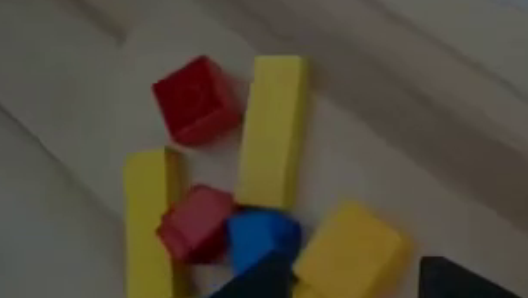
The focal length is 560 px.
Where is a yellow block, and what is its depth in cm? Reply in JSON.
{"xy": [277, 89], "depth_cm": 26.4}
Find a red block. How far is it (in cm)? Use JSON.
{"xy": [193, 94], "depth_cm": 26.7}
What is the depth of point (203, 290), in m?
0.272
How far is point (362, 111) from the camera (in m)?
0.264
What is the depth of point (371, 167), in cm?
25.8
